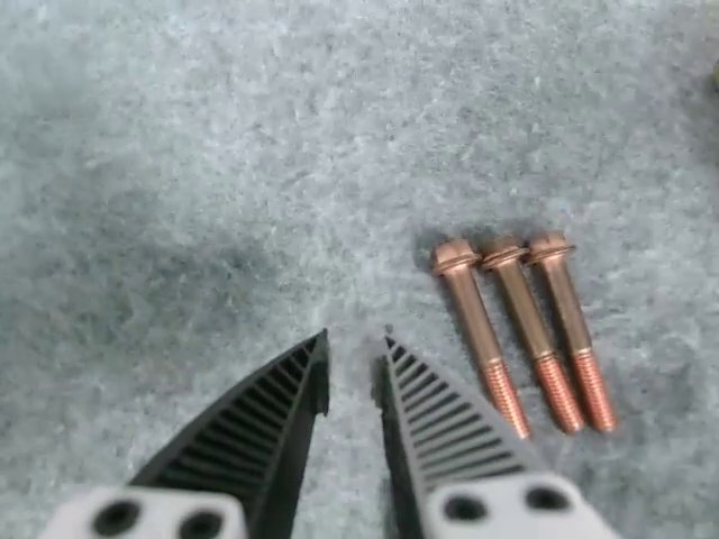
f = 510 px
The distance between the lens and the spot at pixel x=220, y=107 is 0.214 metres.
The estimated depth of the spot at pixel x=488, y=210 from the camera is 0.208 metres.
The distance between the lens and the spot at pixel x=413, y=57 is 0.228 metres.
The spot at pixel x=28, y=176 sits 0.199 metres from the camera.
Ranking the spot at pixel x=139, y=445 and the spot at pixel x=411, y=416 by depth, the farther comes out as the spot at pixel x=139, y=445.
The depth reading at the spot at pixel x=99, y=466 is 0.169 metres.
